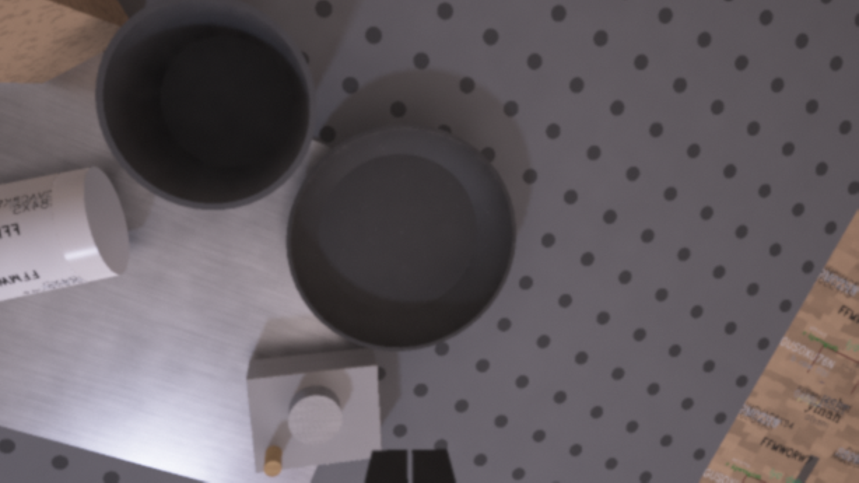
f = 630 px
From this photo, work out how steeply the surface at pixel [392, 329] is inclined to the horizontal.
46°
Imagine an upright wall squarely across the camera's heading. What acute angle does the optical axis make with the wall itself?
18°
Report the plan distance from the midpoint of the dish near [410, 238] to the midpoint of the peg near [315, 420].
113 mm
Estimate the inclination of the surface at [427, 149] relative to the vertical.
53°
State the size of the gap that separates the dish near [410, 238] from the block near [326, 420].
8 mm
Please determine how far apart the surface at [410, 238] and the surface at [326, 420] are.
117 mm
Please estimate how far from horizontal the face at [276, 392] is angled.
0°
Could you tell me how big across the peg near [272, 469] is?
10 mm
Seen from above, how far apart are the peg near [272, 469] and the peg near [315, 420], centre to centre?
36 mm
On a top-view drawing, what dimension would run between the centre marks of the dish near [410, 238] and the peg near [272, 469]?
148 mm
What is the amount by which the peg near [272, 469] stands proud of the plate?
16 mm
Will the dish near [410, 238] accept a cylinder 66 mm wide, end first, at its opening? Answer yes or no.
Yes
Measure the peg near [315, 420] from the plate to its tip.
13 mm
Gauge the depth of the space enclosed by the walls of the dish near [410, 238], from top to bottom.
21 mm
